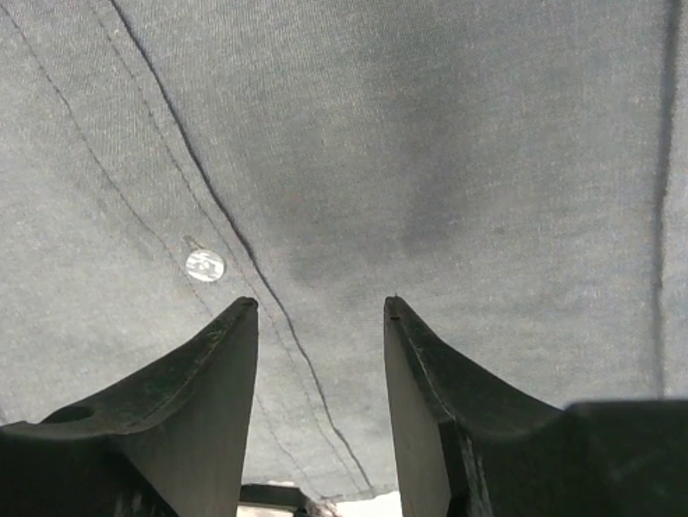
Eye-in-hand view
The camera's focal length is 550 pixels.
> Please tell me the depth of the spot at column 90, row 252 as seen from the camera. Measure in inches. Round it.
7 in
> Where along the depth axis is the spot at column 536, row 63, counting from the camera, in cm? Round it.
11 cm
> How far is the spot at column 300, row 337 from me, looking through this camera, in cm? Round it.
18 cm
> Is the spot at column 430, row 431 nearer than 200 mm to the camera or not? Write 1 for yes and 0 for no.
1
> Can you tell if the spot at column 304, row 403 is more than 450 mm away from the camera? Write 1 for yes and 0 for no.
0
